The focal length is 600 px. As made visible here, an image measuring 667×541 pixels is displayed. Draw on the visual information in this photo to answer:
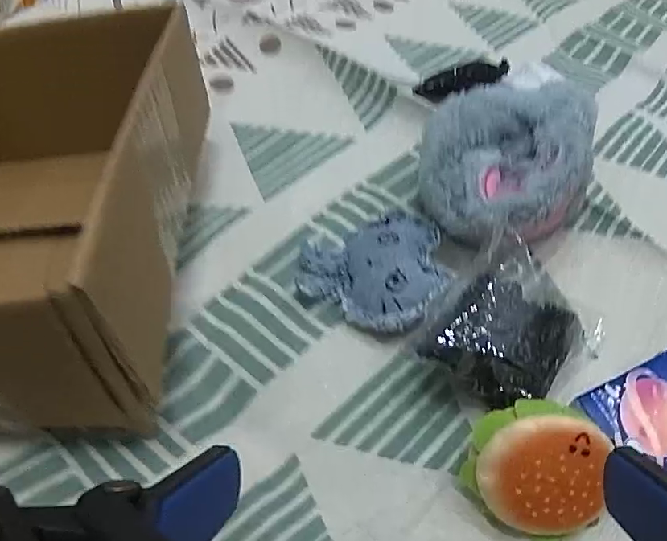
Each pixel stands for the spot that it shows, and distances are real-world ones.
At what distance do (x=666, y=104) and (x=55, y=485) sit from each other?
0.445 meters

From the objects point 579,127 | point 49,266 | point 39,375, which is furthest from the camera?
point 49,266

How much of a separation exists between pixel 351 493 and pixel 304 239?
13.0cm

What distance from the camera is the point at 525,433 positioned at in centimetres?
19.4

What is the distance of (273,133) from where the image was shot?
1.162 feet

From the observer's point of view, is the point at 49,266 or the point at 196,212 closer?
the point at 49,266

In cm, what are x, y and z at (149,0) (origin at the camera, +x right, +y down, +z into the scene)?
(-15.9, -22.4, 44.7)

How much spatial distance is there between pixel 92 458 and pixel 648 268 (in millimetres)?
276

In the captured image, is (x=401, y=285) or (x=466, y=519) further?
(x=401, y=285)

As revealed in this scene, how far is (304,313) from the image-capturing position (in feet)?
0.875

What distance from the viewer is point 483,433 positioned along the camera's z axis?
8.03 inches

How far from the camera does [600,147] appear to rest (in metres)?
0.335

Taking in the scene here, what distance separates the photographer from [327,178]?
0.324 meters

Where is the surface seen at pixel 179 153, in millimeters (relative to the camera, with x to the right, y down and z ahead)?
(-72, -54, 268)

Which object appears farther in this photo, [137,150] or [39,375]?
[137,150]

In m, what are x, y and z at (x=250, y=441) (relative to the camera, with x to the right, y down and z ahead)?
(-0.033, 0.065, 0.225)

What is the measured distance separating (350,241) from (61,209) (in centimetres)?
16.3

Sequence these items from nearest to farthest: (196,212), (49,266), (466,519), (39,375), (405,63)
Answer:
(39,375) < (466,519) < (49,266) < (196,212) < (405,63)

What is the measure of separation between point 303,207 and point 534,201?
119 mm

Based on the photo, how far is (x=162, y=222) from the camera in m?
0.243

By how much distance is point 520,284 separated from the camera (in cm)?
24.8

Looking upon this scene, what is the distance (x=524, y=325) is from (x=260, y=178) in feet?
0.549

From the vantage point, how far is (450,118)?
26.4cm
